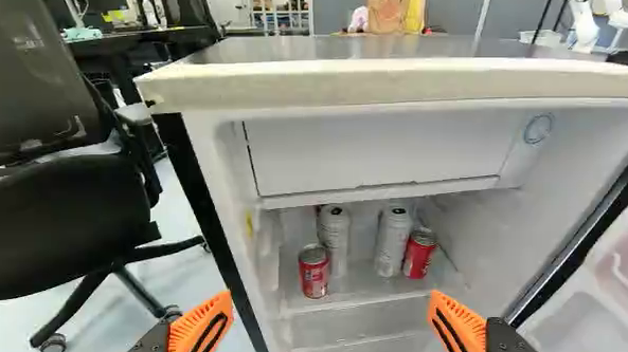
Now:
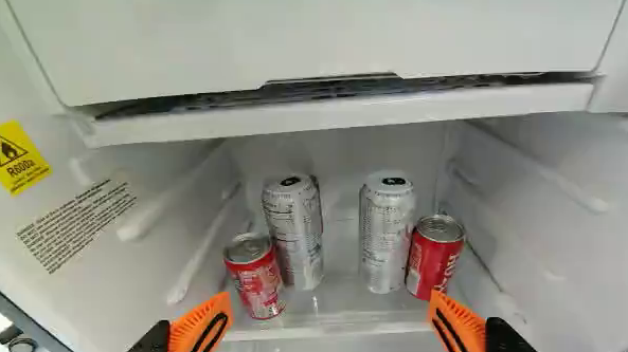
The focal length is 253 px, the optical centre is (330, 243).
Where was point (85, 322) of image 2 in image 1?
[263, 300]
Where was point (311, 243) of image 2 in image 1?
[348, 248]
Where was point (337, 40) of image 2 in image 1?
[392, 171]
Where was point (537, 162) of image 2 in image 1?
[476, 199]
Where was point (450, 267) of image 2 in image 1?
[429, 259]
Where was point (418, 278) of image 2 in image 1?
[410, 266]
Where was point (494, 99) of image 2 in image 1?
[454, 187]
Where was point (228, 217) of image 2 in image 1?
[278, 229]
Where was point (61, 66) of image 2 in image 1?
[267, 180]
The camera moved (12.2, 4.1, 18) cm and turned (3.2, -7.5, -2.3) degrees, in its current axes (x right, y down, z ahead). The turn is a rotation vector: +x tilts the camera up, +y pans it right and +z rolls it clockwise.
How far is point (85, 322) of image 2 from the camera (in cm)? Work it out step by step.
Match in image 1: (263, 300)
Lens distortion: small
Without the rotation = (263, 300) rotated by (-3.2, 7.5, 2.3) degrees = (294, 311)
Shift in x = 294 − 85 = 209 px
Pixels from centre = 294 − 330 = -36 px
Depth = (focal length × move right − pixels from centre × move ahead) / shift = (253 × 12.2 − (-36) × 18) / 209 = (3086.6 − (-648)) / 209 = 3734.6 / 209 = 17.9 cm
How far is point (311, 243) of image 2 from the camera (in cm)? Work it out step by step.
Match in image 1: (348, 248)
Lens distortion: small
Without the rotation = (348, 248) rotated by (-3.2, 7.5, 2.3) degrees = (381, 264)
Shift in x = 381 − 311 = 70 px
Pixels from centre = 381 − 330 = 51 px
Depth = (focal length × move right − pixels from centre × move ahead) / shift = (253 × 12.2 − 51 × 18) / 70 = (3086.6 − 918) / 70 = 2168.6 / 70 = 31.0 cm
